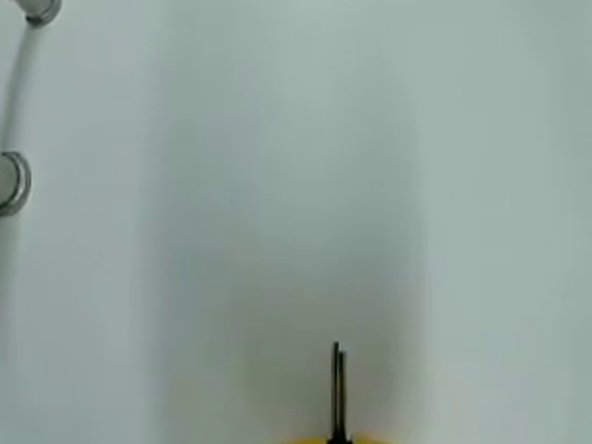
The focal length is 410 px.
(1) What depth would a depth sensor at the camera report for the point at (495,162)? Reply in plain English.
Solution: 5.2 inches from the camera.
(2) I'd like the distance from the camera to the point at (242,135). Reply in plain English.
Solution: Its depth is about 5.2 inches.
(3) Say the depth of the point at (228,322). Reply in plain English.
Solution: Maybe 4.9 inches.
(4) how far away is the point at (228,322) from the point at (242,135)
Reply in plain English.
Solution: 2.4 inches
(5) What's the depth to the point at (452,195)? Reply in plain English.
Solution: Estimated at 5.1 inches.
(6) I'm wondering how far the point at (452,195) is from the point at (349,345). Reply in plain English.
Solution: About 2.3 inches apart.
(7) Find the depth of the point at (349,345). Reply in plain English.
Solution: Its depth is about 4.8 inches.
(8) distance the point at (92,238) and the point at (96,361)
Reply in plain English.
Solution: About 1.6 inches, straight-line.
